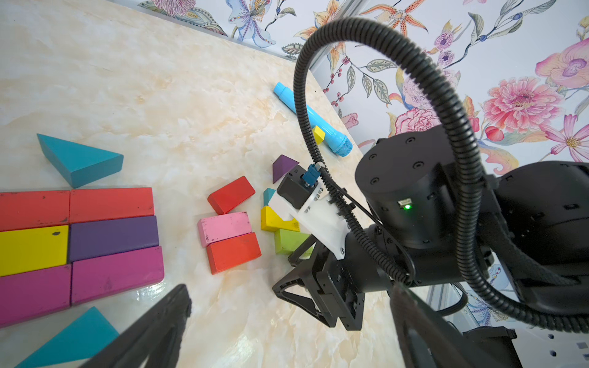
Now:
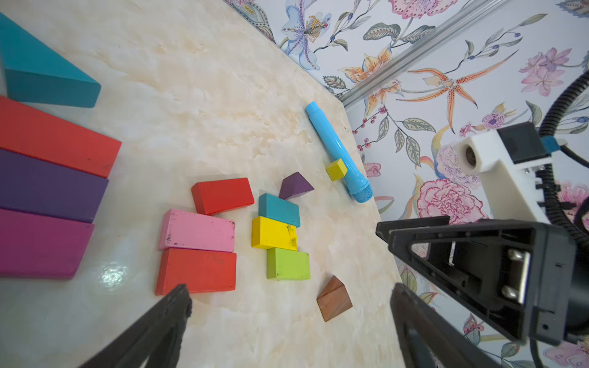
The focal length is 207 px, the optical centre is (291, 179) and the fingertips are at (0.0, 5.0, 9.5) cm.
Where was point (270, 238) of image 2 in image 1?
[273, 219]
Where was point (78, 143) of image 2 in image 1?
[127, 200]
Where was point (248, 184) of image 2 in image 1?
[246, 180]
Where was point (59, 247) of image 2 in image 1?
[150, 265]
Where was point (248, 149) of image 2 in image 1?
[237, 150]
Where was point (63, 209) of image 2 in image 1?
[140, 243]
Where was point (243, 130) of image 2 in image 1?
[228, 137]
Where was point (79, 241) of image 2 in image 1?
[157, 258]
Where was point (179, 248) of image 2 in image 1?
[216, 242]
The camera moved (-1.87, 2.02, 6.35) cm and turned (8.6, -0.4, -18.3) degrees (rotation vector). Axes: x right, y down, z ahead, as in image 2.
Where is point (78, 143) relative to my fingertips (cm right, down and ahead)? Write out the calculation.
Same point in image 1: (127, 200)
Lens distortion: small
Without the rotation = (127, 200) rotated by (-8.6, 0.4, 18.3) degrees = (125, 178)
Disparity in x = 125 − 78 = 47 px
Pixels from centre = 125 − 291 = -166 px
Depth = (focal length × move right − pixels from centre × move ahead) / disparity = (207 × (-1.87) − (-166) × 6.35) / 47 = (-387.09 − (-1054.1)) / 47 = 667.01 / 47 = 14.2 cm
Right of the camera ≈ -14.7 cm
Down from the camera ≈ -2.2 cm
Offset = (right, down, depth) − fingertips = (-14.7, -2.2, 14.2) − (0.0, 5.0, 9.5) = (-14.7, -7.2, 4.7) cm
Between the fingers? no
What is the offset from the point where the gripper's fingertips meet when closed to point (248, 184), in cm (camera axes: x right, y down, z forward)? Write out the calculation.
Same point in image 1: (246, 180)
Lens distortion: small
Without the rotation = (246, 180) rotated by (-8.6, 0.4, 18.3) degrees = (244, 197)
Disparity in y = 197 − 184 = 13 px
Pixels from centre = 197 − 179 = 18 px
Depth = (focal length × move down − pixels from centre × move ahead) / disparity = (207 × 2.02 − 18 × 6.35) / 13 = (418.14 − 114.3) / 13 = 303.84 / 13 = 23.4 cm
Right of the camera = (x − centre x) × depth / focal length = (248 − 291) × 23.4 / 207 = -4.9 cm
Down from the camera = (y − centre y) × depth / focal length = (184 − 179) × 23.4 / 207 = 0.6 cm
Offset = (right, down, depth) − fingertips = (-4.9, 0.6, 23.4) − (0.0, 5.0, 9.5) = (-4.9, -4.4, 13.9) cm
Between the fingers? no
